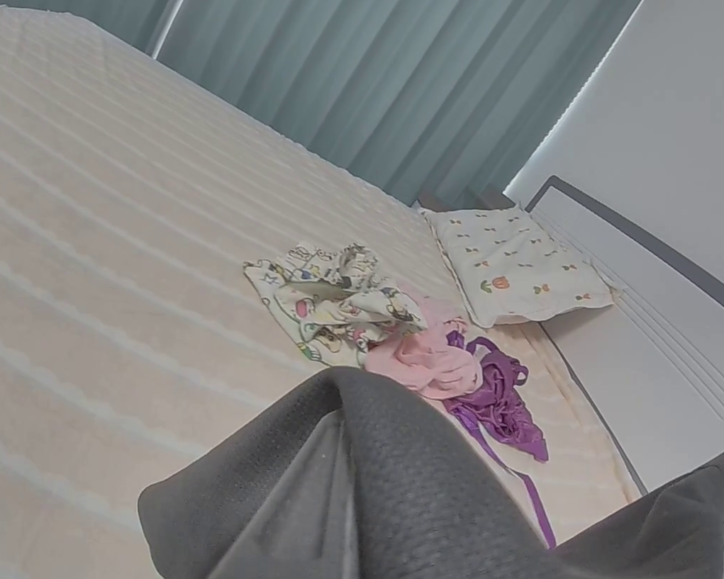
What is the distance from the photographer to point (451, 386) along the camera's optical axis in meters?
0.564

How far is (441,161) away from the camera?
167.6 cm

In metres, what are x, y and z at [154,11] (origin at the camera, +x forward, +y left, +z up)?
(1.210, 0.949, 1.196)

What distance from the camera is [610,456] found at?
0.705m

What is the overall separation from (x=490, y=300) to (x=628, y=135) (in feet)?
2.872

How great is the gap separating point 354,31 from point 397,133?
1.643ft

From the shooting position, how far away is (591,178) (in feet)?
3.917

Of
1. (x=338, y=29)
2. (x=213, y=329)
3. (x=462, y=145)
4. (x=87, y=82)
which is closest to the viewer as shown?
(x=213, y=329)

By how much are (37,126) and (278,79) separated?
1.200 m

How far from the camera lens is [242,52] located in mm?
1359

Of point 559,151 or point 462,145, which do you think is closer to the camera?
point 559,151

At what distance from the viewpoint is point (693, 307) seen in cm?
68.4

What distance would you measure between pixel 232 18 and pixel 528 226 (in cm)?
150.9

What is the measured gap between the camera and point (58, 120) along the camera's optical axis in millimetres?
497

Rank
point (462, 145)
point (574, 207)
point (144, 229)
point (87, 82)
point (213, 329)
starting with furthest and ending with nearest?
point (462, 145)
point (574, 207)
point (87, 82)
point (144, 229)
point (213, 329)

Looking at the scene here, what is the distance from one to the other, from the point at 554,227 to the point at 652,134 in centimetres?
48.7

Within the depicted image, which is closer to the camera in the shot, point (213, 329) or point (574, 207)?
point (213, 329)

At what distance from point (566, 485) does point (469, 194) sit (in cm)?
145.6

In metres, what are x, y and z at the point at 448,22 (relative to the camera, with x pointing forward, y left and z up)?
(1.302, -0.378, 1.142)

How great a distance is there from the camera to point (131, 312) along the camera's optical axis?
0.365 m

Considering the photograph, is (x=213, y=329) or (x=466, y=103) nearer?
(x=213, y=329)

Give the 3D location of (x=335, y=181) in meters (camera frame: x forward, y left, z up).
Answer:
(1.165, 0.088, 0.352)

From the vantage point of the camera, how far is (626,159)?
1055 mm
